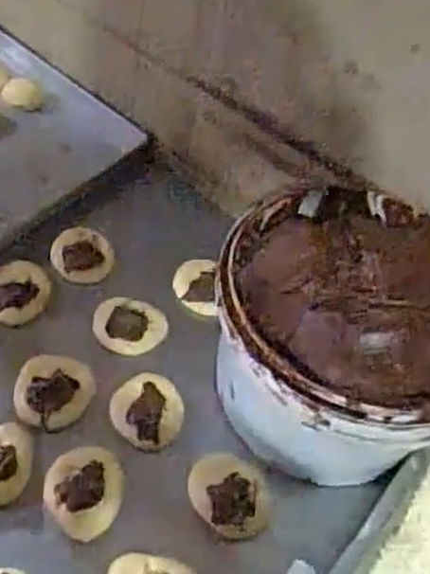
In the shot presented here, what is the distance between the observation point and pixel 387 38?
0.597 m

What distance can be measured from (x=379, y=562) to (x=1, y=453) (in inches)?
12.72

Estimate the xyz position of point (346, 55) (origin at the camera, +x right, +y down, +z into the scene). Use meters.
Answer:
(0.119, -0.210, 0.637)

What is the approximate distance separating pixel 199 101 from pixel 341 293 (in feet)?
1.044

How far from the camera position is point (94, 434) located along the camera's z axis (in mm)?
662

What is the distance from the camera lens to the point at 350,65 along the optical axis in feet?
2.100

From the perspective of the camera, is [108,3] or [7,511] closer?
[7,511]

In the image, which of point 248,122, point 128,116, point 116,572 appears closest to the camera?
point 116,572

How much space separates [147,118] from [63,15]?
182 millimetres

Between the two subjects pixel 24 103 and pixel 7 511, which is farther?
pixel 24 103

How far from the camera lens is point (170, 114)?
2.715 ft

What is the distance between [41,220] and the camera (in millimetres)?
806

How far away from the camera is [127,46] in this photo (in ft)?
2.687

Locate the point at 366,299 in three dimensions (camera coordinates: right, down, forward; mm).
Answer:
(114, 7, 574)

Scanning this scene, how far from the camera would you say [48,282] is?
2.415ft

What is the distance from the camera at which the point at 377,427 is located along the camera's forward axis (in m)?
0.545

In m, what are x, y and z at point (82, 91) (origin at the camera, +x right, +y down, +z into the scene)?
(-0.175, -0.260, 0.904)

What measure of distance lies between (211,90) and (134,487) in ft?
1.355

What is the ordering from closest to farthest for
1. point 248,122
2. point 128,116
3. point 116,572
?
1. point 116,572
2. point 248,122
3. point 128,116

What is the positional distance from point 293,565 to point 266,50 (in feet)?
1.514

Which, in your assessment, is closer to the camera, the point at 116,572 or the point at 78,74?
the point at 116,572

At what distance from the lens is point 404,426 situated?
54.3 centimetres

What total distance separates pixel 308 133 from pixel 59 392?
0.351 meters
